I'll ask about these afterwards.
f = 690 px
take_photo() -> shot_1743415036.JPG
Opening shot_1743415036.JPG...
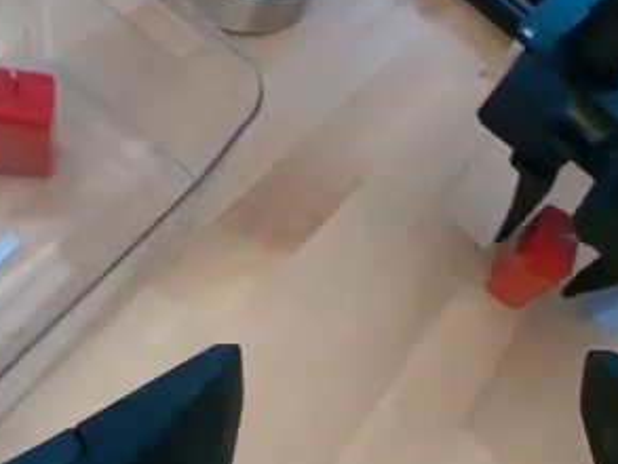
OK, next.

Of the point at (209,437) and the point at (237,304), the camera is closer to the point at (209,437).
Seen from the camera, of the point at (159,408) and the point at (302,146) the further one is the point at (302,146).
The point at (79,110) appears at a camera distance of 41.6 cm.
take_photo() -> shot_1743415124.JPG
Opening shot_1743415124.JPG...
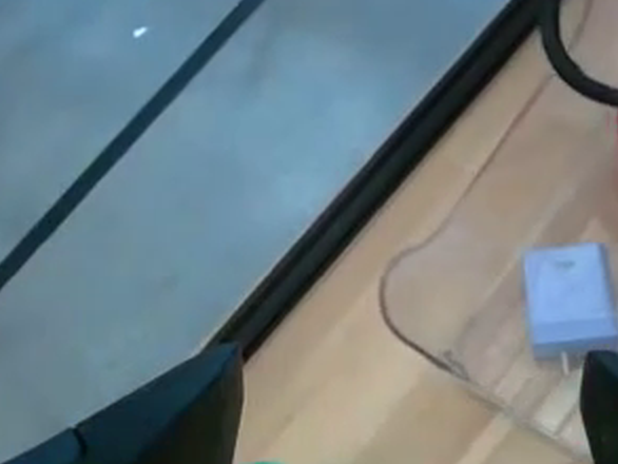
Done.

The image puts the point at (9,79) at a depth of 221.7 cm.
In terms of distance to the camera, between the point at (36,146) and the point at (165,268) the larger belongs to the point at (36,146).
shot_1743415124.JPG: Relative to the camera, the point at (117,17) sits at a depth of 215.2 cm.
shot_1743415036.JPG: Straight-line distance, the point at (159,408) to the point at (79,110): 36.7 cm.
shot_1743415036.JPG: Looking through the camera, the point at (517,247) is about 42.1 cm away.
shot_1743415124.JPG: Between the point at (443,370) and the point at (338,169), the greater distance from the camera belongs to the point at (338,169).
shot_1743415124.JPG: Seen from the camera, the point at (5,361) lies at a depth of 167.9 cm.
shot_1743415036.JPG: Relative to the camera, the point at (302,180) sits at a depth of 43.9 cm.
